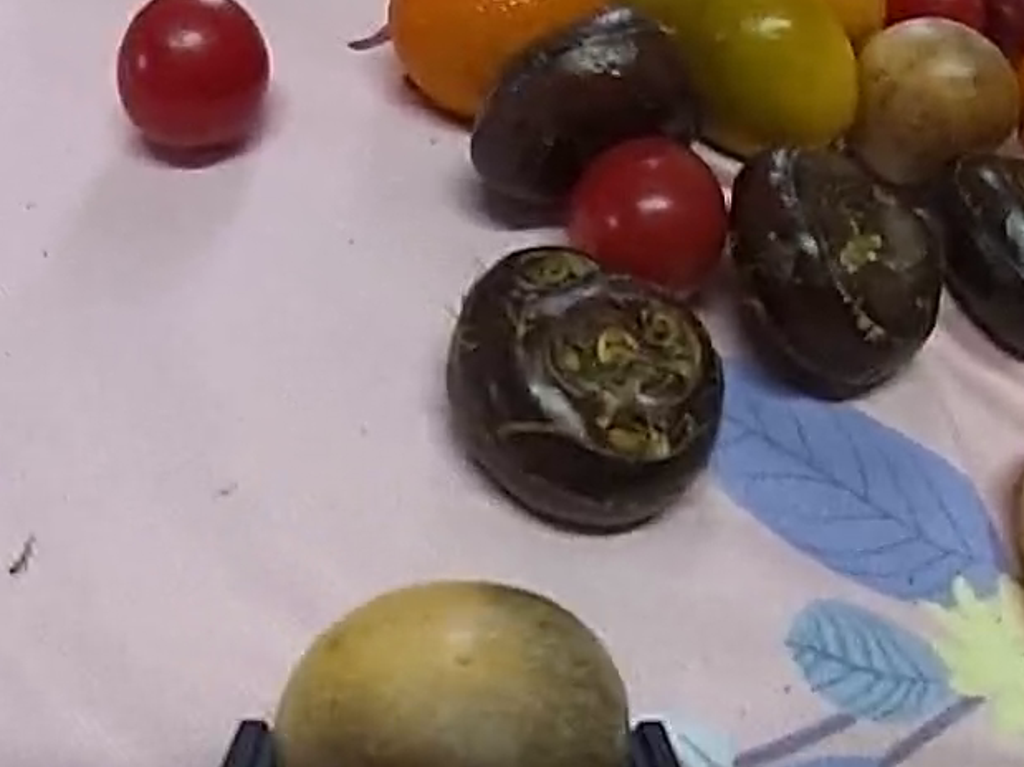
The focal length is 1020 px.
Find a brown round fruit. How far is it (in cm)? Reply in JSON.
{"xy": [450, 733], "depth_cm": 10.4}
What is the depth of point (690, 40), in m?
0.18
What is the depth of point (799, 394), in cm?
16.9
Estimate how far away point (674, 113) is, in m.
0.17
